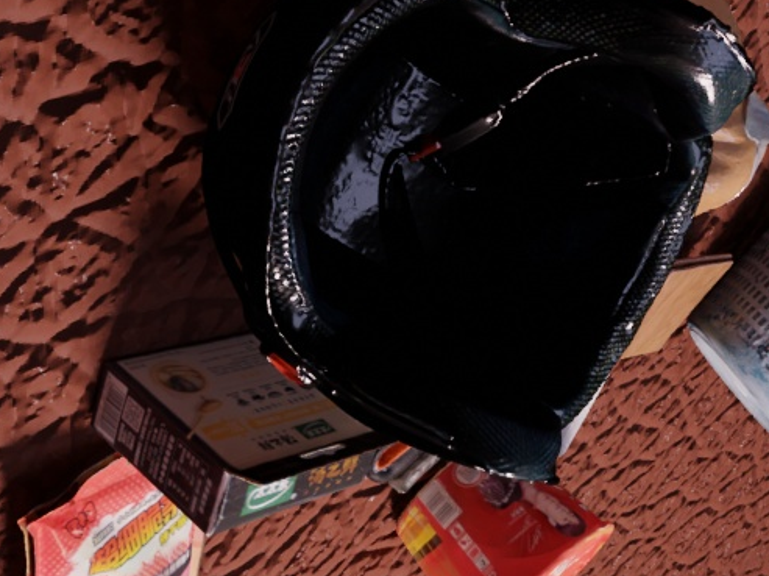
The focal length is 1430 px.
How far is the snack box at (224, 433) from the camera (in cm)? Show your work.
Edges: (95, 414), (388, 443)
Physical size ≈ 15.6 cm
Size in the image = sqrt((388 - 95)^2 + (443 - 414)^2) = 294 px
Depth = focal length * physical size / size in the image = 1430 * 15.6 / 294 = 75.9 cm
